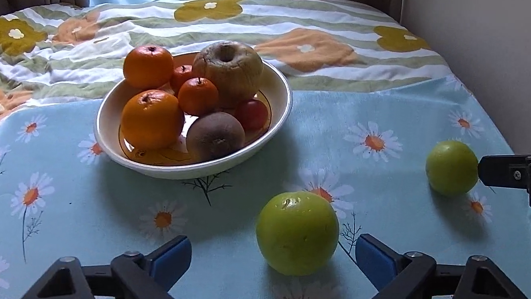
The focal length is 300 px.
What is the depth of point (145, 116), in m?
0.233
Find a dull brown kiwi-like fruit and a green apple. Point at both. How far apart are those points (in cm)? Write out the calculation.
Dull brown kiwi-like fruit: pixel (215, 135), depth: about 22.5 cm
Green apple: pixel (297, 225), depth: about 17.7 cm
Gap in the image plane: about 8.4 cm
Depth gap = 22.5 - 17.7 = 4.8 cm
Distance = sqrt(gap in the image plane^2 + depth gap^2) = sqrt(8.4^2 + 4.8^2) = 9.7 cm
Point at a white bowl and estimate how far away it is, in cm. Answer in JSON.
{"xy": [275, 89], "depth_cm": 30.3}
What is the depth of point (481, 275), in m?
0.080
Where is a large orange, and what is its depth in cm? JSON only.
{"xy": [153, 115], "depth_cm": 23.5}
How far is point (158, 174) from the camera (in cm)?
22.2
